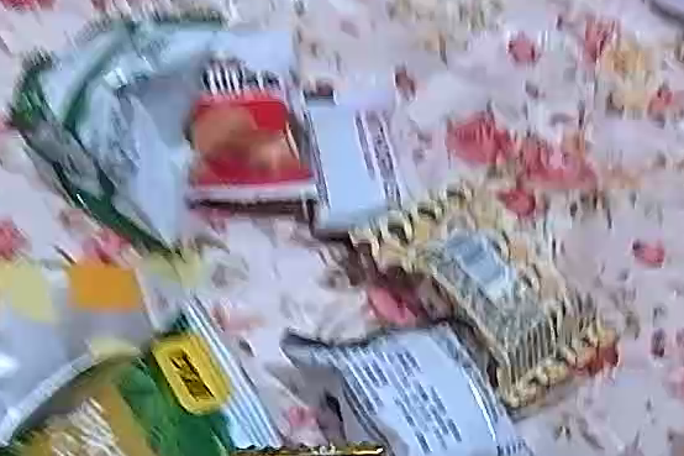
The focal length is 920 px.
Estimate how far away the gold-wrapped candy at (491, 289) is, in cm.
27.1
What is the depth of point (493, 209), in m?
0.292
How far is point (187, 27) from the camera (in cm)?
23.6
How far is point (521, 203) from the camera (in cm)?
30.0
